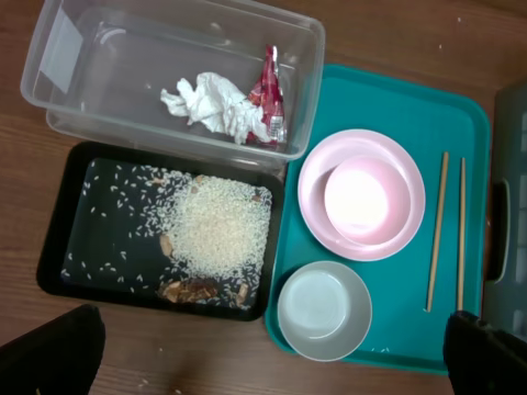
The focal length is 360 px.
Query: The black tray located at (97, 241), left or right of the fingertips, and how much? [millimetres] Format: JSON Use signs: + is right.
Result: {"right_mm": -227}
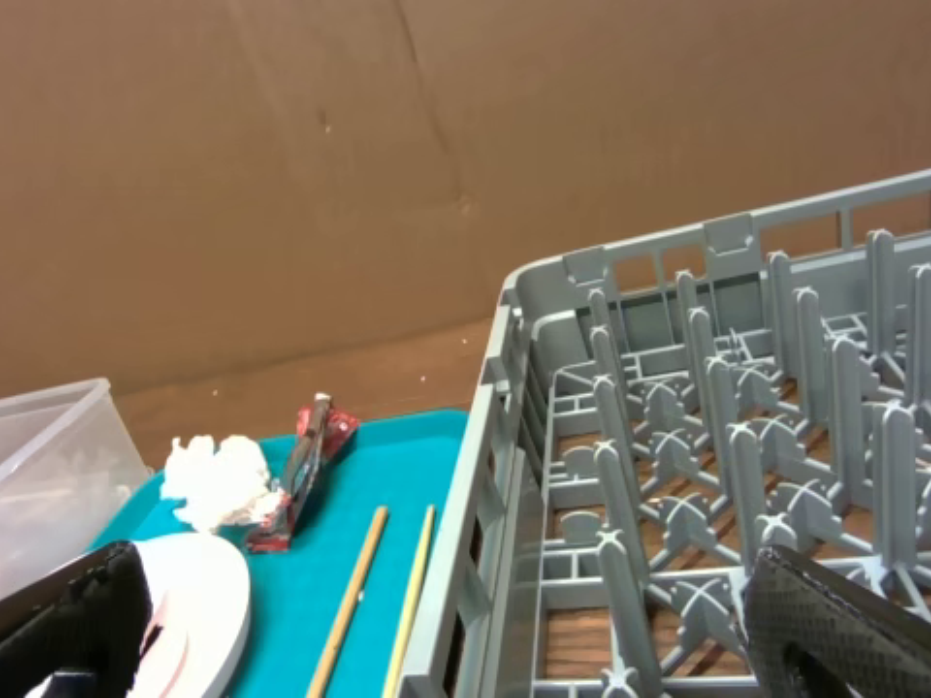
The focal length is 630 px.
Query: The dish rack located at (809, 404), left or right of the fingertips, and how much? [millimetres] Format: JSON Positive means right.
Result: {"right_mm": 199}
